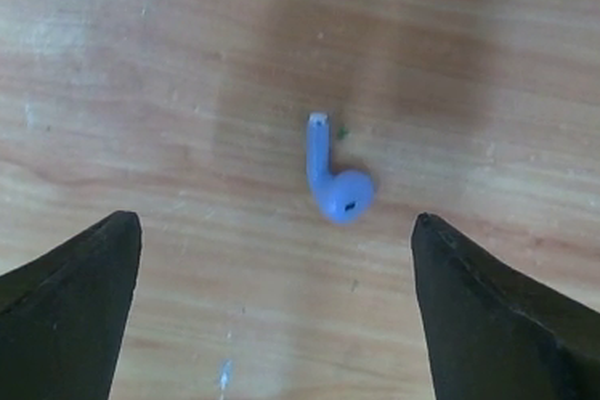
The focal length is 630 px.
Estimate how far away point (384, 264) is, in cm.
20.0
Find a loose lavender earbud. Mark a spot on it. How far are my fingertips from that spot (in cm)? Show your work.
Where the fingertips would meet: at (274, 231), depth ≈ 14.9 cm
Loose lavender earbud: at (336, 177), depth ≈ 18.3 cm
Ahead = object depth − fingertip depth = 18.3 − 14.9 = 3.4 cm
Right of the fingertips ≈ 1.6 cm
Down from the fingertips ≈ -1.1 cm
Distance = √(ahead² + right² + down²) = √(3.4² + 1.6² + (-1.1)²) = 3.9 cm
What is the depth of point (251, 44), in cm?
17.0
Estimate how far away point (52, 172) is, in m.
0.19
